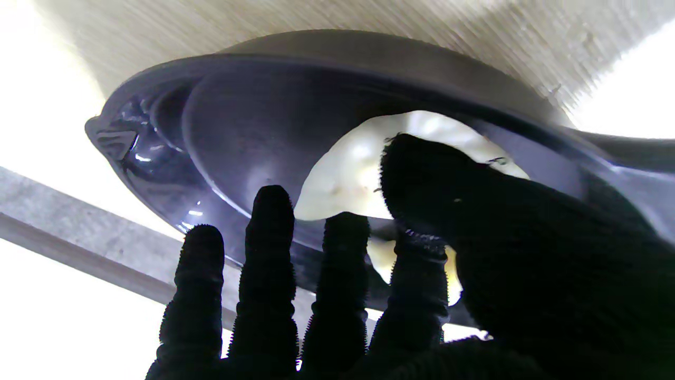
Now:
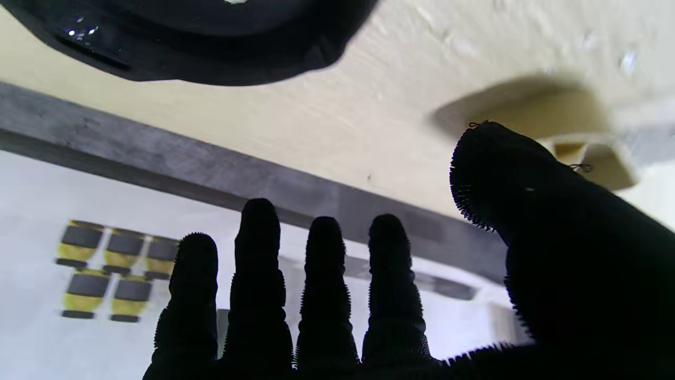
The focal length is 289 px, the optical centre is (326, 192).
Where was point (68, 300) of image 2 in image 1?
out of view
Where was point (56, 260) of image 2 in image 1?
out of view
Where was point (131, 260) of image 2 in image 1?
out of view
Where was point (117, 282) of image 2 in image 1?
out of view
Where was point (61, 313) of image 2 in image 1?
out of view
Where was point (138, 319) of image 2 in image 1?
out of view
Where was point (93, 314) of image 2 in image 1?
out of view
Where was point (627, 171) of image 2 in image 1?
out of view
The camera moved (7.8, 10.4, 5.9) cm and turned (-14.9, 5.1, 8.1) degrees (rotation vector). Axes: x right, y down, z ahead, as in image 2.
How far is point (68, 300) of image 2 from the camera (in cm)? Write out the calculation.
In image 1: out of view, so can't triangulate
Estimated depth: about 28.2 cm
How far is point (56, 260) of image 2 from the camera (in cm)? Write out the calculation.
In image 1: out of view, so can't triangulate
Estimated depth: about 28.5 cm
